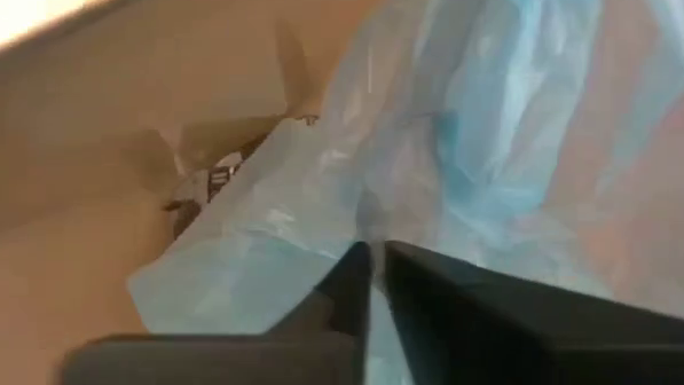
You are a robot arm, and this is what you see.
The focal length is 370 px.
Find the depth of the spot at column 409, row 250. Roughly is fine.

The camera is 97 millimetres from the spot at column 409, row 250.

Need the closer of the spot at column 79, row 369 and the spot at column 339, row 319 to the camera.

Looks like the spot at column 79, row 369.

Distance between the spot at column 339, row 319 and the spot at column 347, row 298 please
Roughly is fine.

Close to 8 millimetres.

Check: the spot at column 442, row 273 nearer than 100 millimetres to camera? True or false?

True.

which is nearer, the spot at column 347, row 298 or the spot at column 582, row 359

That would be the spot at column 582, row 359.

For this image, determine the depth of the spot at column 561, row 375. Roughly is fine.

The spot at column 561, row 375 sits about 35 millimetres away.

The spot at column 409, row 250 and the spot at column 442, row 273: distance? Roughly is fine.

It's about 22 millimetres.

